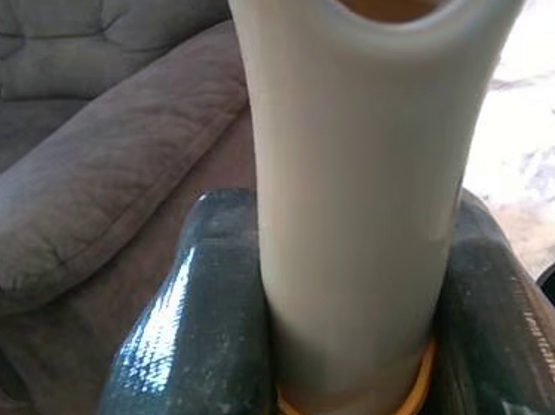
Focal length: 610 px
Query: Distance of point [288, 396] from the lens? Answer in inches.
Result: about 3 inches
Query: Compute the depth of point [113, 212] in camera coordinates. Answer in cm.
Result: about 69 centimeters
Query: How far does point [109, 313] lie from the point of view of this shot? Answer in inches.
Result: about 28 inches
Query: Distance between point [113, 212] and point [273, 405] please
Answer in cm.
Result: about 65 centimeters
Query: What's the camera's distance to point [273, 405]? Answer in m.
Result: about 0.06 meters
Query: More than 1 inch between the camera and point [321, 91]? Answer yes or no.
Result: yes
